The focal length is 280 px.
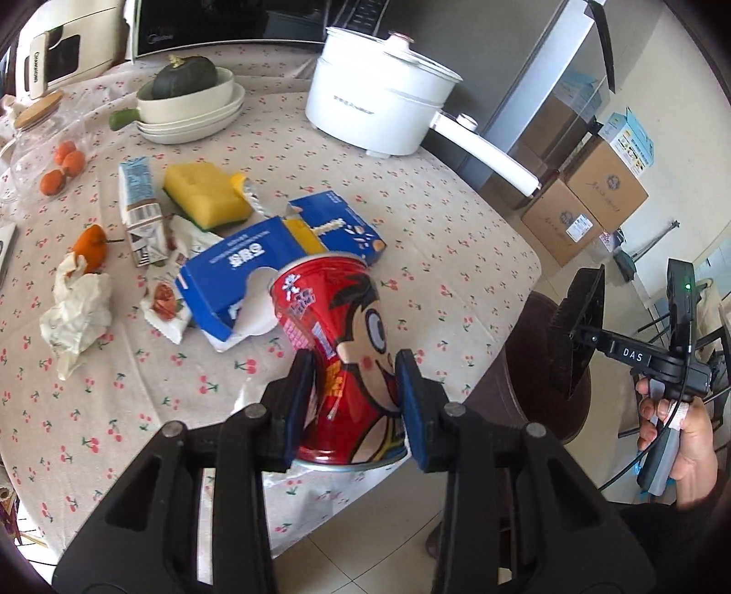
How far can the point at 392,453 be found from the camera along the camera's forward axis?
8.9 centimetres

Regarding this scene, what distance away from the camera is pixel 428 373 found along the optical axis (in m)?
0.229

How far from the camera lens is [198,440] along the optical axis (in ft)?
0.215

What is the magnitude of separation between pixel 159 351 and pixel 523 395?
62.9 centimetres

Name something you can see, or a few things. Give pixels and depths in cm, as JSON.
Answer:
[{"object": "yellow sponge", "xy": [206, 192], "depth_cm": 22.0}, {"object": "snack wrapper", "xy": [165, 311], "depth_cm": 18.7}, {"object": "milk carton", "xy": [142, 215], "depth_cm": 17.2}, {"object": "squash", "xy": [185, 78], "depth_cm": 24.4}, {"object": "white pot", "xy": [375, 110], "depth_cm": 34.2}, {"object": "red drink can", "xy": [338, 329], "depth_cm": 10.4}]

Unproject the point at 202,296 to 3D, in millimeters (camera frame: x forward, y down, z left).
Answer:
(179, 6, 107)

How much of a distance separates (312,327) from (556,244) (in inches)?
54.43

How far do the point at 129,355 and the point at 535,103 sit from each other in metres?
0.707

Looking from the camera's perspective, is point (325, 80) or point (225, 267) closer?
point (225, 267)

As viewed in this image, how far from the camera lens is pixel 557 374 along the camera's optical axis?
8.40 inches

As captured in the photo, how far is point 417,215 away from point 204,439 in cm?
34.7

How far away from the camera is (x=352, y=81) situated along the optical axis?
1.032 ft

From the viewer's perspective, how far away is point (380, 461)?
0.086m

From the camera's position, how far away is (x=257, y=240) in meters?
0.211

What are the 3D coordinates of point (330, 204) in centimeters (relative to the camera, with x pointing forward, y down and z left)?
(27.6, -8.5, 2.3)

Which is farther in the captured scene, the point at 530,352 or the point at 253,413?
the point at 530,352

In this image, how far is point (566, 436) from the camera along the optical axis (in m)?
0.290

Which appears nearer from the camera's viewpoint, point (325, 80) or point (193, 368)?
point (193, 368)
